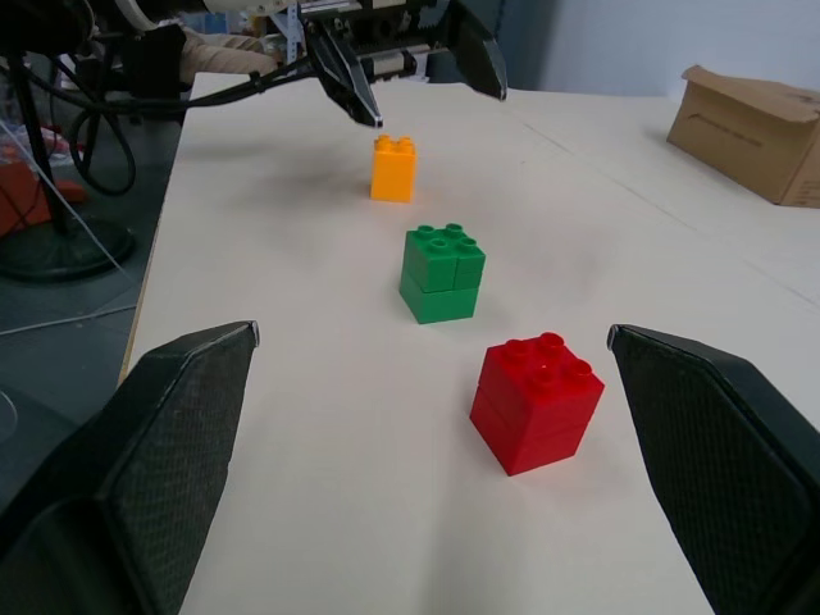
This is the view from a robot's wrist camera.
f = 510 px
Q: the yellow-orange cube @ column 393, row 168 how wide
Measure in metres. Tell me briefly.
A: In reality, the yellow-orange cube @ column 393, row 168 is 0.030 metres wide.
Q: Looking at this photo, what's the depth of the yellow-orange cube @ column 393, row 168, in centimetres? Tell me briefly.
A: The camera is separated from the yellow-orange cube @ column 393, row 168 by 35.8 centimetres.
